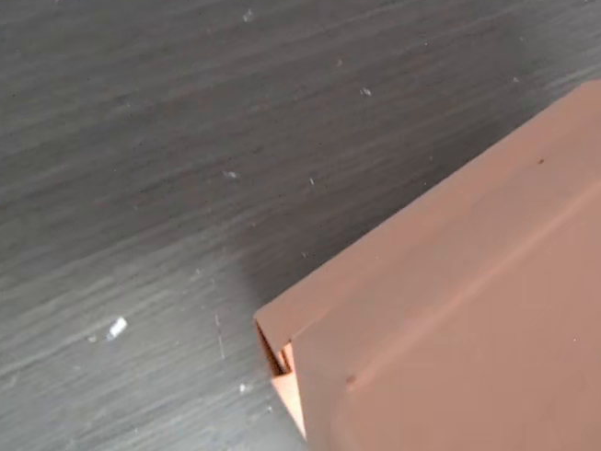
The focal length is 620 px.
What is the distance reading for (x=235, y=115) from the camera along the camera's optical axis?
22.7cm

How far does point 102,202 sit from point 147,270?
0.087ft

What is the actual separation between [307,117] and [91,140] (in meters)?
0.078

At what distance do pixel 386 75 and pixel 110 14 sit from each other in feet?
0.346

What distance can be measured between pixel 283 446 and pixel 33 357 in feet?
0.292

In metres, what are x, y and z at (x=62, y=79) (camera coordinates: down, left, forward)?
(-0.048, 0.081, 0.214)

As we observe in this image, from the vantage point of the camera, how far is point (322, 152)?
235mm

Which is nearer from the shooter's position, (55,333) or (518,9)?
(55,333)

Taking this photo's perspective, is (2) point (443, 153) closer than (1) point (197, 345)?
No

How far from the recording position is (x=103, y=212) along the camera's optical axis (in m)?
0.217

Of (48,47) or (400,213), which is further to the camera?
(400,213)

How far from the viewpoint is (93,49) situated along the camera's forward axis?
0.711ft

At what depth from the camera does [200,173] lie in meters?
0.224

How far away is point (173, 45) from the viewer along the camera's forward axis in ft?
0.732

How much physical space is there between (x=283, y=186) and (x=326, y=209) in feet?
0.059

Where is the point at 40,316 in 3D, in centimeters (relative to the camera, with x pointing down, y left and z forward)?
(2.6, 8.4, 21.2)

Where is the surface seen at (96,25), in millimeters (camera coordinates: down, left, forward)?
(-67, 71, 217)

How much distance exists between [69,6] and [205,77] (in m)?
0.052

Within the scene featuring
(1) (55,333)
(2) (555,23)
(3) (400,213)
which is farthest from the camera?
(2) (555,23)

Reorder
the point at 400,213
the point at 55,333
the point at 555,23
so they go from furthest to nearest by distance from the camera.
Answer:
the point at 555,23
the point at 400,213
the point at 55,333

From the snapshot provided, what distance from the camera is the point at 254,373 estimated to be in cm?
22.7

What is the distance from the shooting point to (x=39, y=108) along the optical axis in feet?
0.698

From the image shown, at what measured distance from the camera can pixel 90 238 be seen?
0.216 meters
